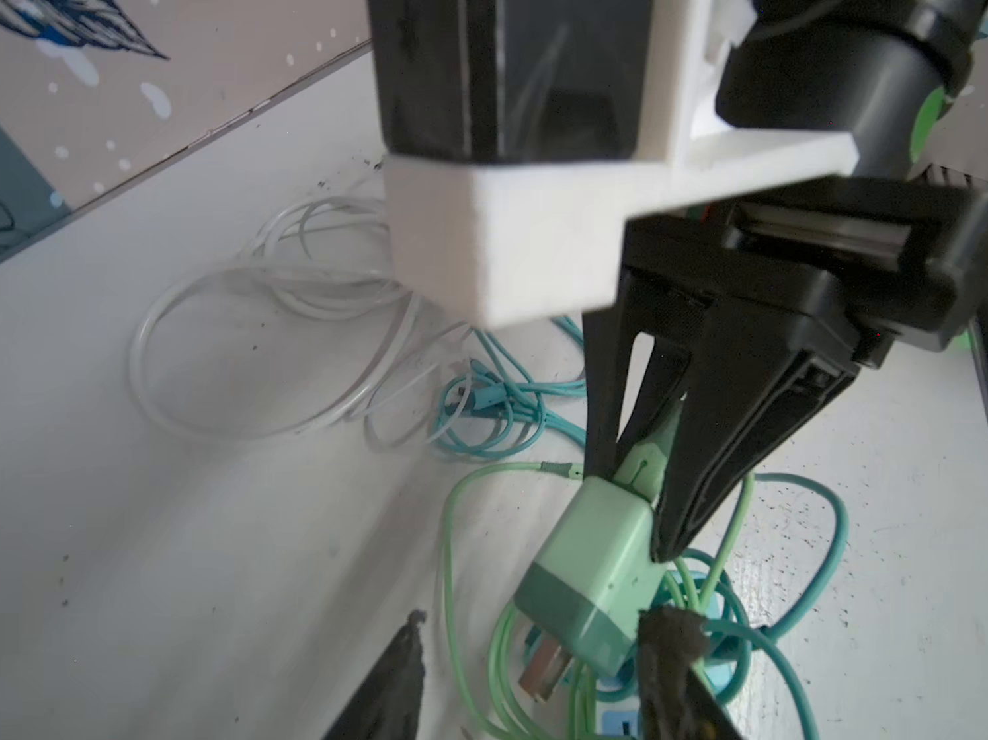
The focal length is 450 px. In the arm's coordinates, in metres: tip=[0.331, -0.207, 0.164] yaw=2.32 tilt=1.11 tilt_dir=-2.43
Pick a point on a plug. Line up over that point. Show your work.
Plug: pixel (588, 583)
Spot straight below the gripper: (497, 702)
Offset right in the picture ≈ 0.020 m
Offset up in the picture ≈ 0.018 m
Picture right, in the arm's axes = (cos(yaw), sin(yaw)) = (cos(2.32), sin(2.32)) = (-0.681, 0.732)
Picture up, in the arm's axes = (-sin(yaw), cos(yaw)) = (-0.732, -0.681)
Move = offset right × picture right + offset up × picture up = 0.020 × (-0.681, 0.732) + 0.018 × (-0.732, -0.681) = (-0.027, 0.002) m
New position = tip + move = (0.331, -0.207) + (-0.027, 0.002) = (0.304, -0.205) m
Length of the move = √((-0.027)² + 0.002²) = 0.027 m
Already lined up (within 0.02 m)? 0.027 ≥ 0.02, so no
